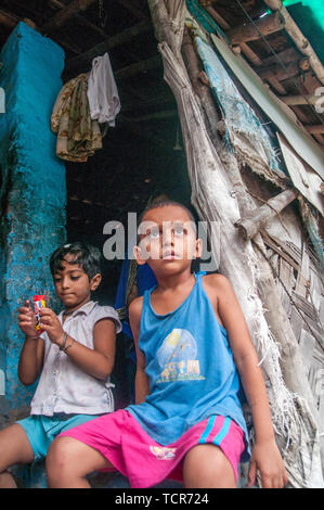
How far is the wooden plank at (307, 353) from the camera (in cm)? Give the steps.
Endpoints: (307, 331), (307, 372)
Actual size ≈ 21.1 cm
Apparent size = 372 - 331 = 41 px
Focal length ≈ 360 px
Distance = focal length × actual size / apparent size = 360 × 21.1 / 41 = 185.3 cm
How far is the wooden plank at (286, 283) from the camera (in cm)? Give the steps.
Endpoints: (283, 259), (289, 316)
Actual size ≈ 31.8 cm
Apparent size = √((289 - 283)² + (316 - 259)²) = 57 px
Distance = focal length × actual size / apparent size = 360 × 31.8 / 57 = 200.8 cm
